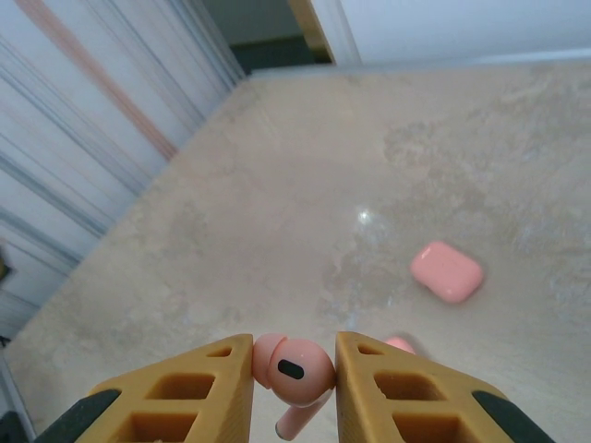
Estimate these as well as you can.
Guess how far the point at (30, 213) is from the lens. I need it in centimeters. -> 65.5cm
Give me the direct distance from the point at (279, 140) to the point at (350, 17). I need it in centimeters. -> 28.6cm
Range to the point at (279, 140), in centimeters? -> 61.9cm
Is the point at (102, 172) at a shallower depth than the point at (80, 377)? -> nope
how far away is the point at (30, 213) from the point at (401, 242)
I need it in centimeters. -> 65.2cm
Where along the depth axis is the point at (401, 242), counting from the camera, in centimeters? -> 38.9cm
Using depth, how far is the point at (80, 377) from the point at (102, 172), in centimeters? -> 40.6cm
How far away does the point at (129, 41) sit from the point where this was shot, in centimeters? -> 71.3cm
